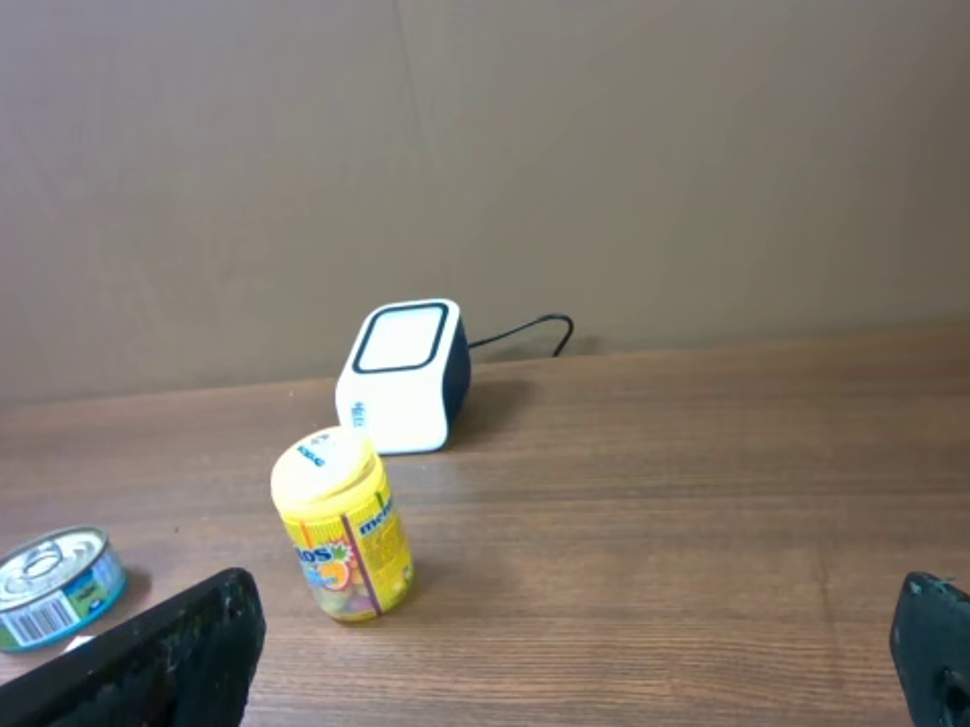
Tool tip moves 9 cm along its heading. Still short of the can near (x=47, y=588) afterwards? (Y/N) Y
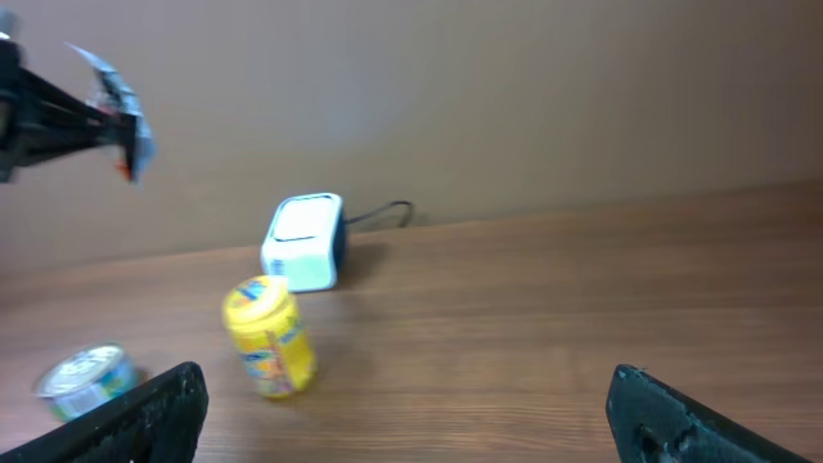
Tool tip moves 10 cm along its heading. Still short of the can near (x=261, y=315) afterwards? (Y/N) Y
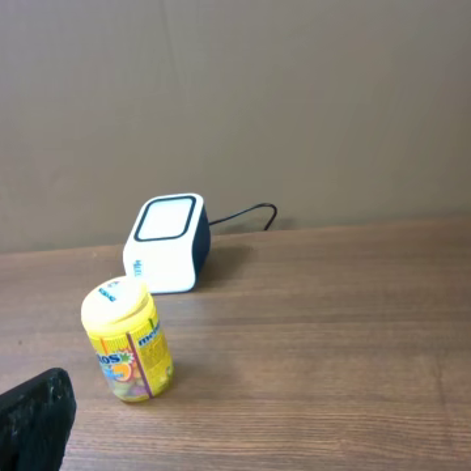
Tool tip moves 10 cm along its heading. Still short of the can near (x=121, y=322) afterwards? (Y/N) Y
